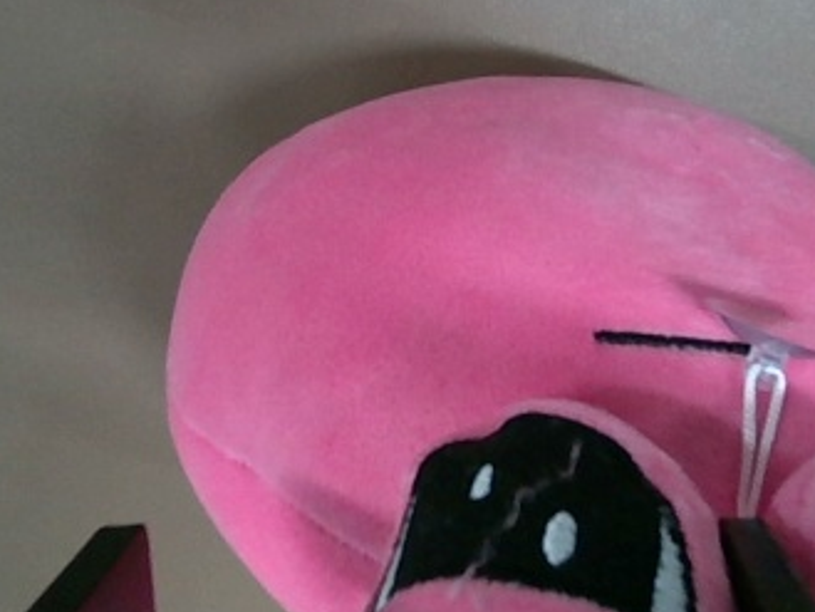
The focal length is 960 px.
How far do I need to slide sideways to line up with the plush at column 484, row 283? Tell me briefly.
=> Best guess: 0.3 in to the right.
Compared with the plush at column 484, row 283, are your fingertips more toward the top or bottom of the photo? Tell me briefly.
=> The fingertips are nearer the bottom of the photo than the plush at column 484, row 283.
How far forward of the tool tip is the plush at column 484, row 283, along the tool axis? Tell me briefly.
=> Roughly 0.5 in ahead of the tips.
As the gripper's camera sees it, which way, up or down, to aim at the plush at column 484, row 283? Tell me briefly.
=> Should be up.
